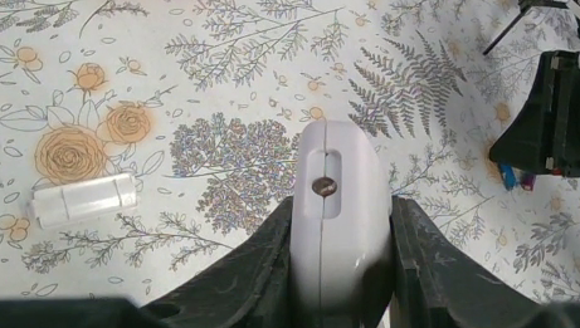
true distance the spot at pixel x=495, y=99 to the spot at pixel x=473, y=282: 479 mm
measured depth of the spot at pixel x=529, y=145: 440 mm
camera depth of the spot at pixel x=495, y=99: 521 mm
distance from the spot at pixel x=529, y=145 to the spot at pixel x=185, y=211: 284 mm
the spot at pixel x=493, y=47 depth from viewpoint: 546 mm
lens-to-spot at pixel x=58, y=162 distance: 350 mm
